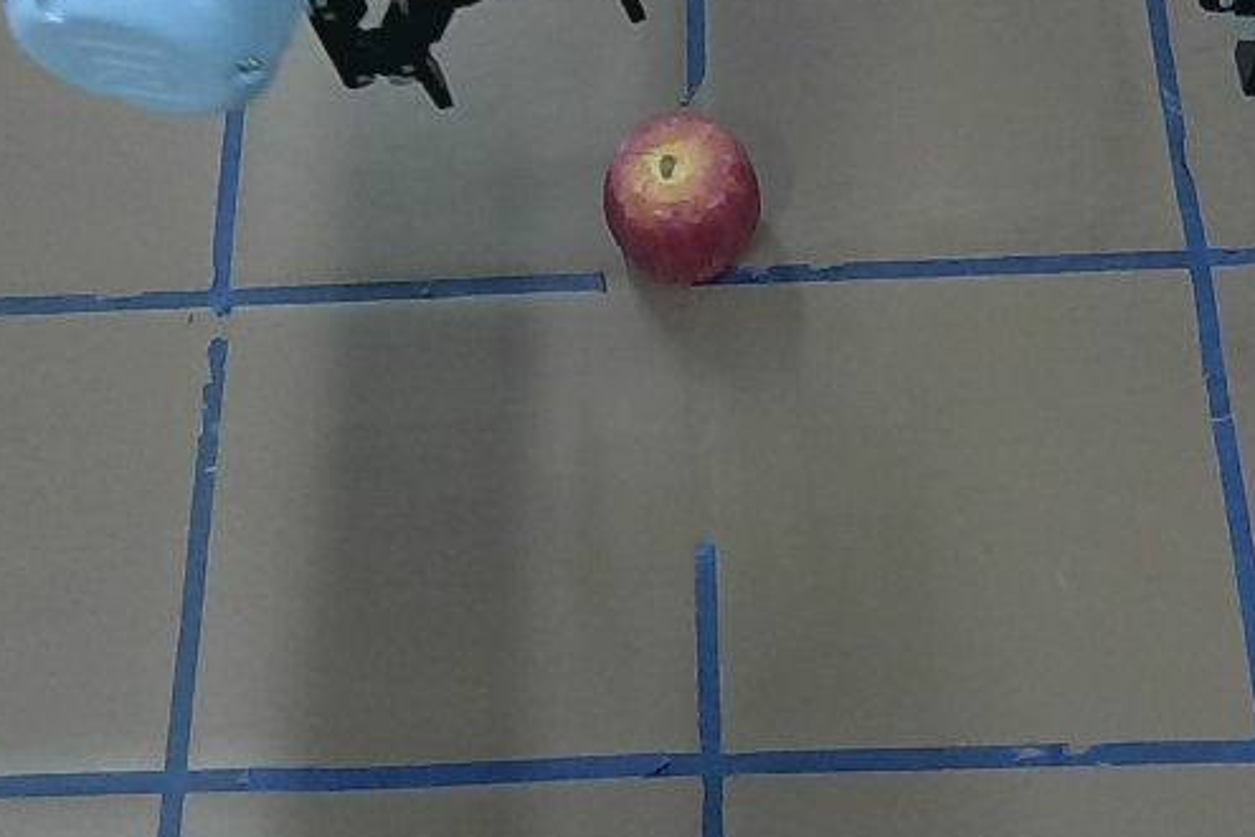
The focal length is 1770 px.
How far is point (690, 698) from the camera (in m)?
0.797
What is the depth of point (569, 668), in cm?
80.4
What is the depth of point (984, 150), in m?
0.904
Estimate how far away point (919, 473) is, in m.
0.835
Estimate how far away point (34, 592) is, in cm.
83.5
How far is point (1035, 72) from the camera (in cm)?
92.2
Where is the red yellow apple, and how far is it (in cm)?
(680, 188), 83.0 cm
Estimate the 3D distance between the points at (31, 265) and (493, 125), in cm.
24.7
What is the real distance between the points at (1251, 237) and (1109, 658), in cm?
22.5
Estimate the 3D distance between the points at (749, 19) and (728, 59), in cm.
2.6
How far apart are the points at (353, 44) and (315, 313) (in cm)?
21.4
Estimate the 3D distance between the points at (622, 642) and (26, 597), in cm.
28.3
